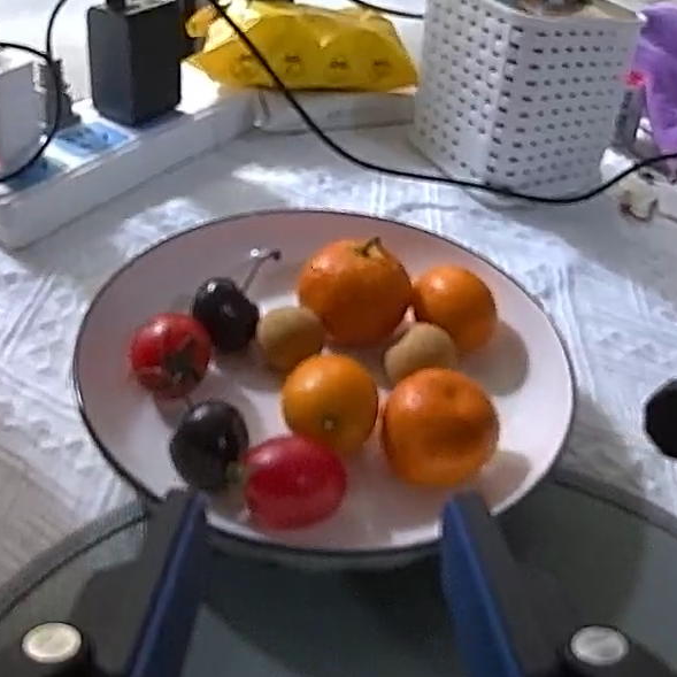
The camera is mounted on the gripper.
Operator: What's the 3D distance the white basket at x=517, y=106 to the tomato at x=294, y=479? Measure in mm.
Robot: 239 millimeters
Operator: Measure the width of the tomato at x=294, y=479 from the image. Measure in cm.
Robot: 3.0 centimeters
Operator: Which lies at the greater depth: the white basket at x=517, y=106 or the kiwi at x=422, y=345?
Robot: the white basket
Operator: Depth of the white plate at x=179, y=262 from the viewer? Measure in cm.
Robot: 28.5 centimeters
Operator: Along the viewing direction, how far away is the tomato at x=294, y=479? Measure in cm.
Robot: 19.9 centimeters
